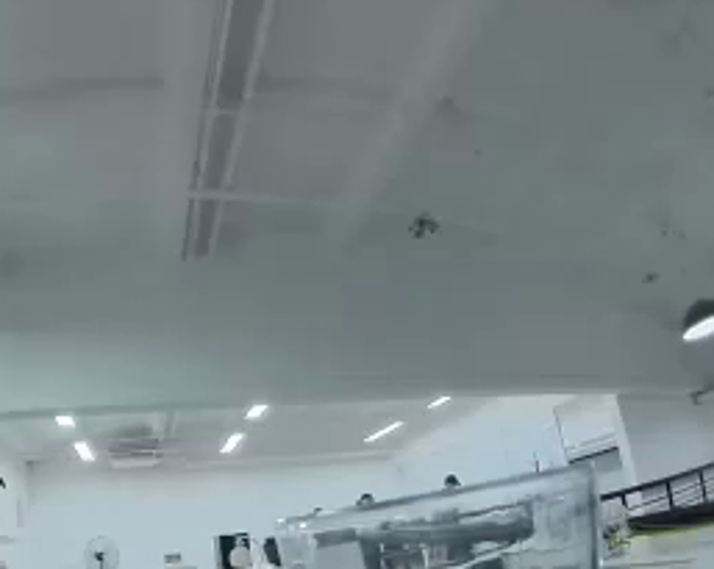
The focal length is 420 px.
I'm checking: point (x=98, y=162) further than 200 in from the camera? no
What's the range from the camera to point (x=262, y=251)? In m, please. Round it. 3.54 m
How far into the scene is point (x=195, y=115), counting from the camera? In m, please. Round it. 2.39 m
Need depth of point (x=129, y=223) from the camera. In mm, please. 2871 mm
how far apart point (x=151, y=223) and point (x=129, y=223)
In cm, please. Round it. 17 cm
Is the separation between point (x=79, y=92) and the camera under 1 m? no
